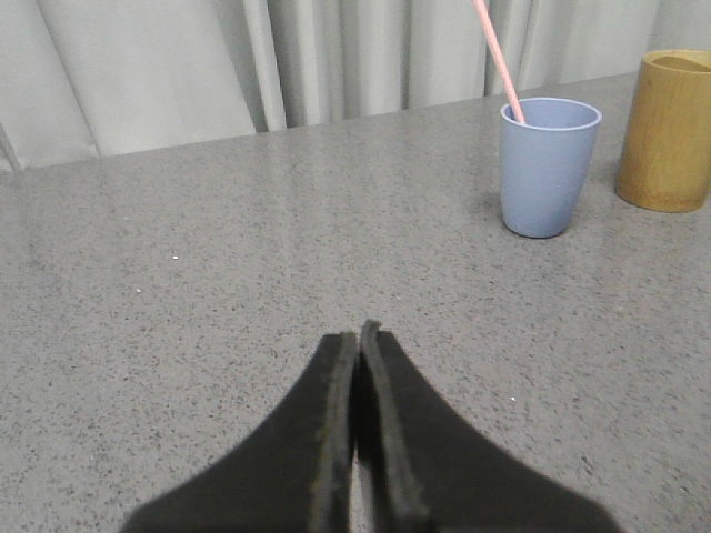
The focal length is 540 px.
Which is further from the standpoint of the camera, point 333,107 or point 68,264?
point 333,107

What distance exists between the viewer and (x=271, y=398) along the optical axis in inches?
13.33

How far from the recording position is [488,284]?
42.7 cm

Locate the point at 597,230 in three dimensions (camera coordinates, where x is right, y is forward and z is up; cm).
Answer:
(21.5, 48.9, 1.0)

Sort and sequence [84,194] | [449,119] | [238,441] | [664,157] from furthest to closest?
1. [449,119]
2. [84,194]
3. [664,157]
4. [238,441]

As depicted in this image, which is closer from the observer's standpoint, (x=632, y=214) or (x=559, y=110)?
(x=559, y=110)

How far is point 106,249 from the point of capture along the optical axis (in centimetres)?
49.9

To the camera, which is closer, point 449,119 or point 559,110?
point 559,110

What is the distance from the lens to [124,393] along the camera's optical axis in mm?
347

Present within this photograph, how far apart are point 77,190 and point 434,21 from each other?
51.9 cm

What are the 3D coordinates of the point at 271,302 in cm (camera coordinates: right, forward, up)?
(-6.5, 42.0, -4.7)

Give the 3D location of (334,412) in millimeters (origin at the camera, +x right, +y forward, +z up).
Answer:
(-3, 84, -26)

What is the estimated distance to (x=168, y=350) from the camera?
38.0cm

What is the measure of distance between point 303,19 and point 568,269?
0.472 metres

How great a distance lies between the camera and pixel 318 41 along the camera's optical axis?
72.0 centimetres

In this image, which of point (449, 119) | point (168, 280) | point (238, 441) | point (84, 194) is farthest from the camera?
point (449, 119)

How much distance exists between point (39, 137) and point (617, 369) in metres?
0.646

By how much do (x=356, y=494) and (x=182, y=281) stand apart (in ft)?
0.811

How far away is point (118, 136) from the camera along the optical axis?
0.686m

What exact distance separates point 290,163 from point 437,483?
603 millimetres

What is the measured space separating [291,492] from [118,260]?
18.33 inches

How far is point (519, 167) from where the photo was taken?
17.61 inches

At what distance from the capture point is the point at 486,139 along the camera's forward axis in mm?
686
